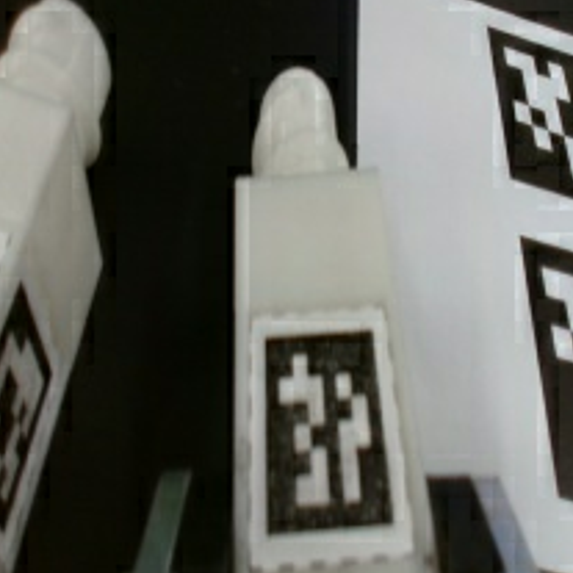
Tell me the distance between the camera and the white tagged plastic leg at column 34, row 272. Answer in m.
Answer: roughly 0.08 meters
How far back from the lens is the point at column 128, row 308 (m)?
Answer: roughly 0.11 meters
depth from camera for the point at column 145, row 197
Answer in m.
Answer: roughly 0.12 meters
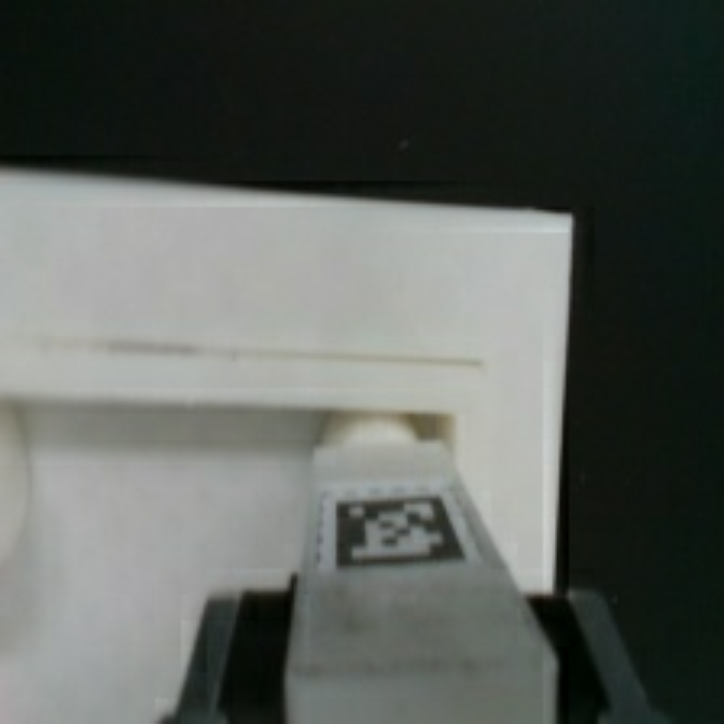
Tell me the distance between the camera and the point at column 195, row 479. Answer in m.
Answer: roughly 0.15 meters
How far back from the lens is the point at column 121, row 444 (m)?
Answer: roughly 0.15 meters
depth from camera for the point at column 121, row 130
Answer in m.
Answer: roughly 0.14 meters
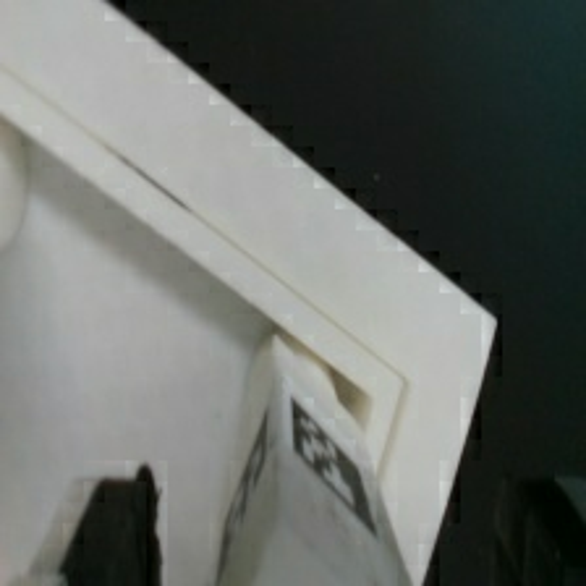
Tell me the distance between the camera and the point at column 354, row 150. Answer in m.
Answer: roughly 0.15 meters
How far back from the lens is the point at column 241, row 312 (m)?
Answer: roughly 0.15 meters
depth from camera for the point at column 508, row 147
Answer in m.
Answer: roughly 0.15 meters
